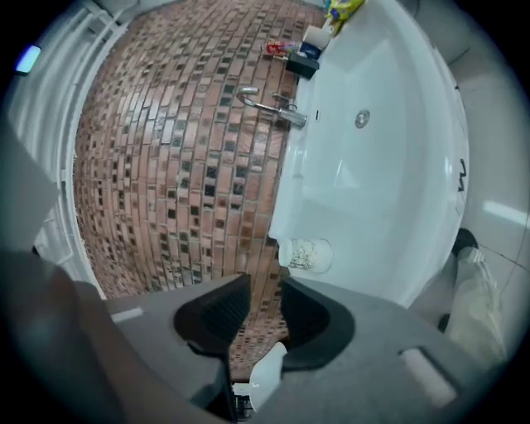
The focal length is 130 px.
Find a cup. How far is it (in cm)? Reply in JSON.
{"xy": [306, 254], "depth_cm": 22.3}
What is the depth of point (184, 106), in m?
0.398
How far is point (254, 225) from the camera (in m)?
0.567
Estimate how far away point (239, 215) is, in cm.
54.8
